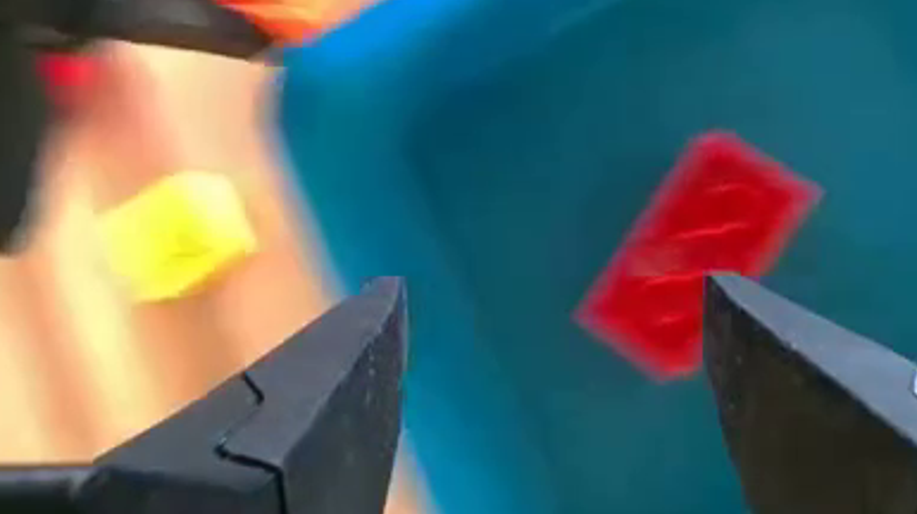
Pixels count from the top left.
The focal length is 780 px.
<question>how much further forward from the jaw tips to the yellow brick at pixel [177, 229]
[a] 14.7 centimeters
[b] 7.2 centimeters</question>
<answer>[a] 14.7 centimeters</answer>
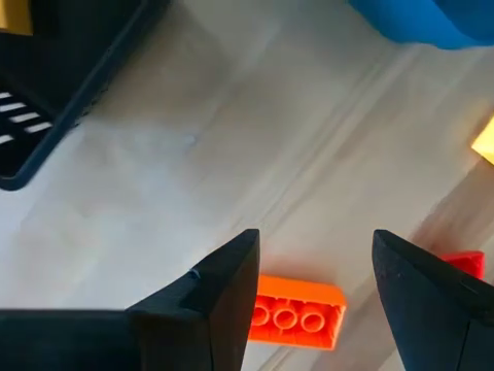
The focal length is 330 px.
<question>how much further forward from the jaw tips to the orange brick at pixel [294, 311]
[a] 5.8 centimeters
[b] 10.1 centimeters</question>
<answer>[a] 5.8 centimeters</answer>
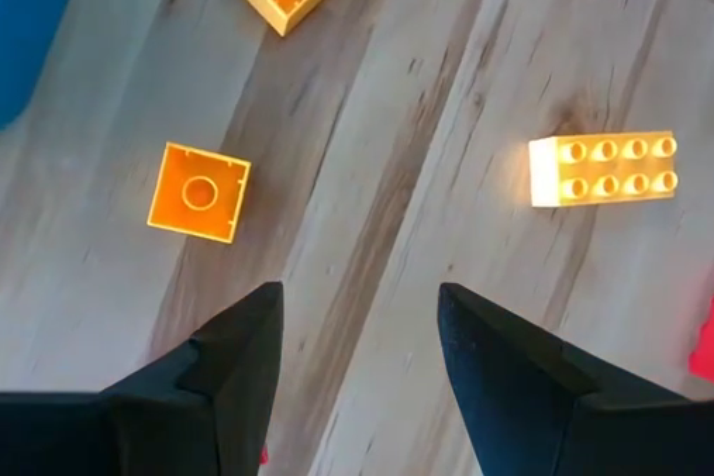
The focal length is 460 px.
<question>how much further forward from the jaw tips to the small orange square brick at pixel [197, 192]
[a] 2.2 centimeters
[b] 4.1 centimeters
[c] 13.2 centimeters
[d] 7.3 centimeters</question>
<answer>[d] 7.3 centimeters</answer>
